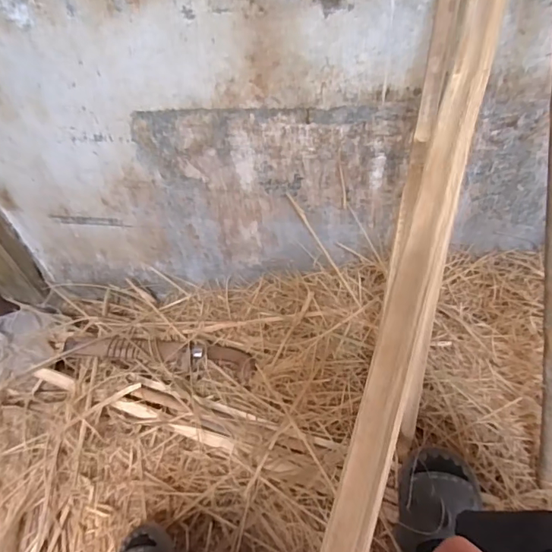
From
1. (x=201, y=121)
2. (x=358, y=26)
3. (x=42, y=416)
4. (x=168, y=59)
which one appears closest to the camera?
(x=358, y=26)

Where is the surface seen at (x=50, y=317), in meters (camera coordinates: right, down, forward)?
(-0.549, 0.099, 1.163)

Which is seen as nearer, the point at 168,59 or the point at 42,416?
the point at 168,59

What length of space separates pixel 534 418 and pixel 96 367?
0.85 metres

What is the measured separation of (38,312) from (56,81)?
2.042ft

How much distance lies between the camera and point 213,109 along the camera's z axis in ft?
2.55

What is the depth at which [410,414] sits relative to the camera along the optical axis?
797 millimetres

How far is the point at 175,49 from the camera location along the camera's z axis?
2.319ft

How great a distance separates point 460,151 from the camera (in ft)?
0.91

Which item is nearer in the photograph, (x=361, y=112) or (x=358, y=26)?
(x=358, y=26)

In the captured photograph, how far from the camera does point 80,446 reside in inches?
35.39

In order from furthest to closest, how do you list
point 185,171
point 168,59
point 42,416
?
point 42,416
point 185,171
point 168,59

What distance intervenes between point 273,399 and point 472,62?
2.542 feet

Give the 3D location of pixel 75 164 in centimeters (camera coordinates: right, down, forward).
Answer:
(-38.6, -21.5, 91.4)

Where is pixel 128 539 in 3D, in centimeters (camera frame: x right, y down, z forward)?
(-25.6, 45.8, 83.6)

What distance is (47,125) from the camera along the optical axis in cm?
85.4

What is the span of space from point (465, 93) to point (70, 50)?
26.38 inches

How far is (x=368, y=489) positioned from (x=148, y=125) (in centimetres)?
73.5

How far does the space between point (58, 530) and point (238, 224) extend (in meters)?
0.67

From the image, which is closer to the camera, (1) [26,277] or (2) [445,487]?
(2) [445,487]

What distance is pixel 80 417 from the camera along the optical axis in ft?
3.00

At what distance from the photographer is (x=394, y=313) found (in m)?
0.28

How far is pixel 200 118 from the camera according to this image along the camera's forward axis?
799 mm
